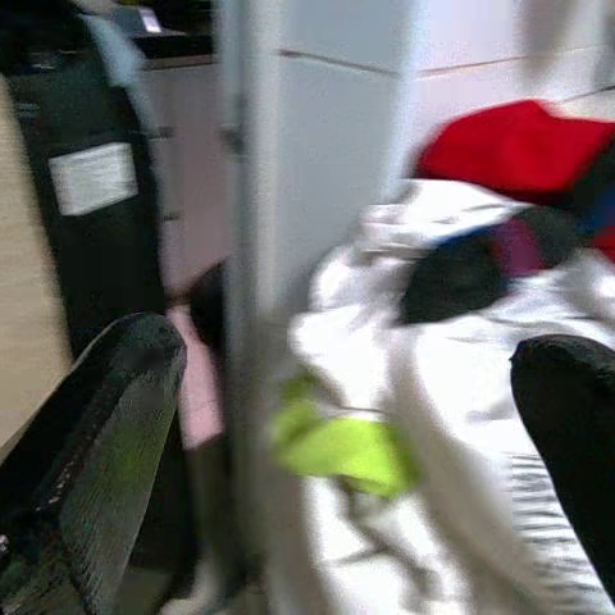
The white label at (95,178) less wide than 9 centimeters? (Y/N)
Y
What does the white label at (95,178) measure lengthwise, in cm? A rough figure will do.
Around 7 centimeters, longest side.
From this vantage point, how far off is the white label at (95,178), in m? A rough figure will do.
0.44 meters from the camera.
